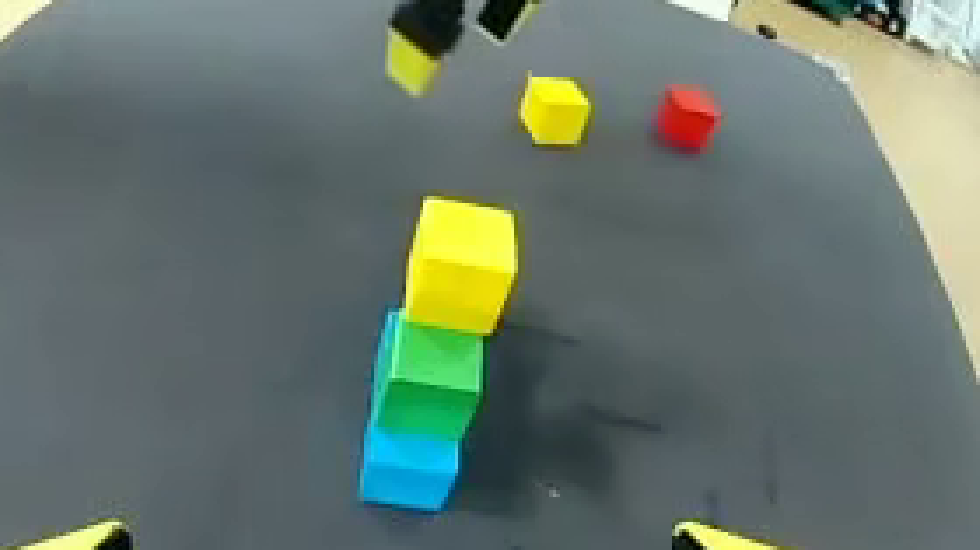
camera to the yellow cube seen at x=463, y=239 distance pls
around 23.3 cm
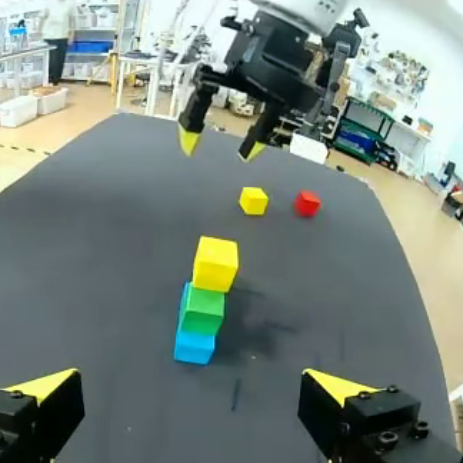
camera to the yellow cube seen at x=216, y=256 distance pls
around 23.1 cm
